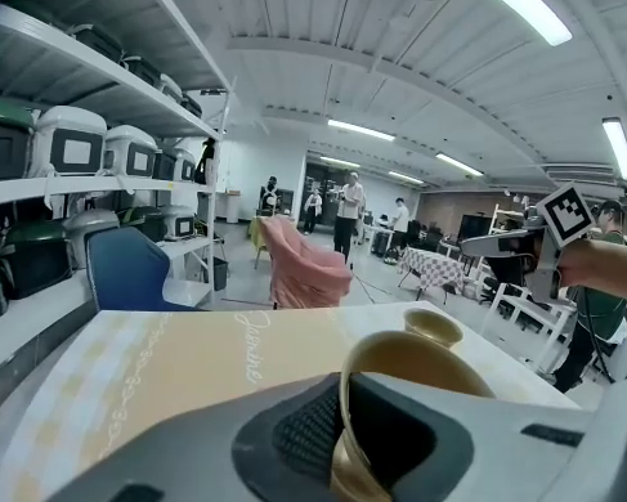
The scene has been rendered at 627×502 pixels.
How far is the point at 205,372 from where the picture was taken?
0.207m

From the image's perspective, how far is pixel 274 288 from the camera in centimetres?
132.1

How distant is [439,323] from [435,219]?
5817 mm

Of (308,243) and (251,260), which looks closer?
(308,243)

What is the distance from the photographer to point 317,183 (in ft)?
18.531

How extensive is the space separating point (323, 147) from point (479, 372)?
596.6cm

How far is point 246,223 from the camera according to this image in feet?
17.534

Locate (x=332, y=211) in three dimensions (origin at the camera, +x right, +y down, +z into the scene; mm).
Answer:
(559, -1178, 5780)

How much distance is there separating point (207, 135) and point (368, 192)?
14.782 ft

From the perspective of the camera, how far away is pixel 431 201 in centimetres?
507.7

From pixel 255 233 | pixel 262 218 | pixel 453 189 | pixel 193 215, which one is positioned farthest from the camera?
pixel 453 189

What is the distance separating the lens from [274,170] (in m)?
5.039

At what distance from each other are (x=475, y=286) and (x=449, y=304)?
0.972 metres

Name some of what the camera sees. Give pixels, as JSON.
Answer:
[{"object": "held bowl", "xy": [437, 367]}]

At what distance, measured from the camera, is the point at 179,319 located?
0.300m

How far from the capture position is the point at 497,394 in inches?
6.90

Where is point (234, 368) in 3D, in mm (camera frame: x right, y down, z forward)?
(-108, 150, 222)

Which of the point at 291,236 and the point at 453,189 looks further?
the point at 453,189
